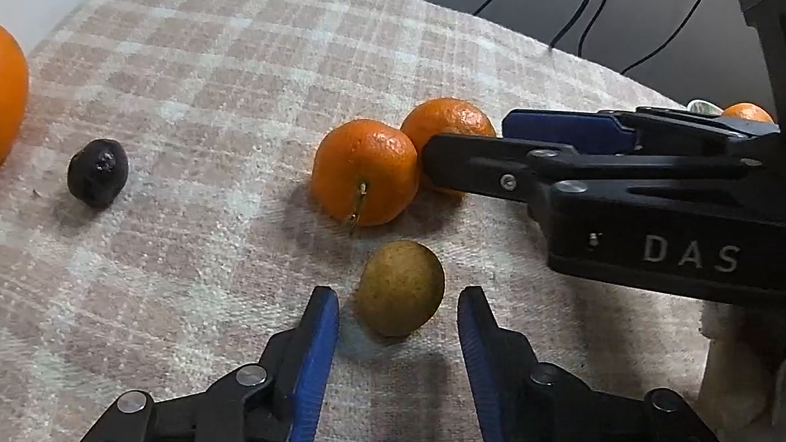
How wide must the gripper open to fit around the tiny orange fruit at (364, 169)?
Answer:
1.4 inches
the green-brown fruit at (400, 286), width
Answer:
1.0 inches
